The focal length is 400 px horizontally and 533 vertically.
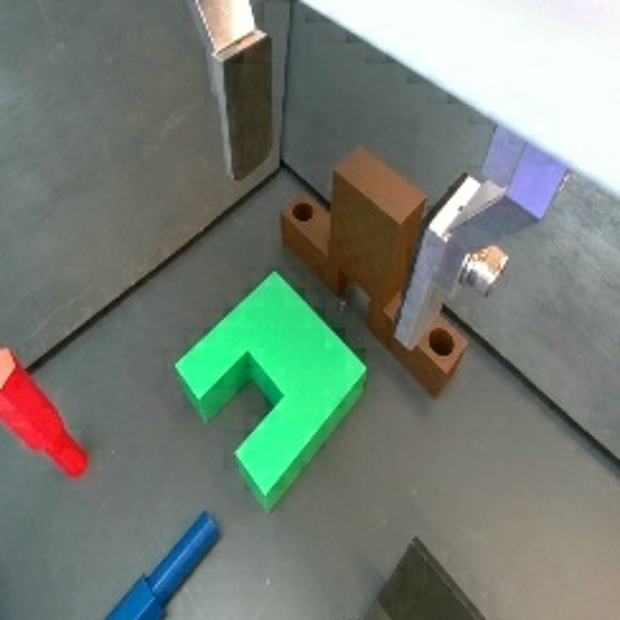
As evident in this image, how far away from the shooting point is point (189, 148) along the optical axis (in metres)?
0.371

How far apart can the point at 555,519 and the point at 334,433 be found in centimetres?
15.8

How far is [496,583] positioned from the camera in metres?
0.257

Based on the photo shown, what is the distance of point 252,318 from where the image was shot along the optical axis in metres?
0.309

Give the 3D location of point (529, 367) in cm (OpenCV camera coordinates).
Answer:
(17.4, 3.4, 31.9)

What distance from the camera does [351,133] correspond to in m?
0.396

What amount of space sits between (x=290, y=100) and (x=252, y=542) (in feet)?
1.091

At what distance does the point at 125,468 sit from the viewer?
0.922 feet

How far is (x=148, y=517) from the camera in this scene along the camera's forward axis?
0.267 meters

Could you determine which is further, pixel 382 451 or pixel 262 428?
pixel 382 451

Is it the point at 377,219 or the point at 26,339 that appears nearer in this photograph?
the point at 377,219

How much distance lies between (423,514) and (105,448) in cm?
23.1

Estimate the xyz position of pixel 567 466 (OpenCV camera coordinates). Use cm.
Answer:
(18.9, 8.6, 29.5)

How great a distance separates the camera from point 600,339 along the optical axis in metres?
0.295

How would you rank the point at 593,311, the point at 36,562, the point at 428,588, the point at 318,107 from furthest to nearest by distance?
the point at 318,107 > the point at 593,311 > the point at 36,562 > the point at 428,588

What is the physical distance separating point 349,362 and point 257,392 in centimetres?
7.5

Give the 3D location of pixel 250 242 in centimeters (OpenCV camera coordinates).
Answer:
(-5.8, -4.9, 38.7)

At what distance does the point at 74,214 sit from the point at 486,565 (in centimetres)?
36.4

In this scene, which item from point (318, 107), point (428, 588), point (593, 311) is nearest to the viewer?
point (428, 588)

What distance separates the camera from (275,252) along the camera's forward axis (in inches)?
15.01

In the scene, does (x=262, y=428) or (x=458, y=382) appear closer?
(x=262, y=428)

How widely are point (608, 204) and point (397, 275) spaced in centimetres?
15.6

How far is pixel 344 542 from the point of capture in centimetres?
26.5
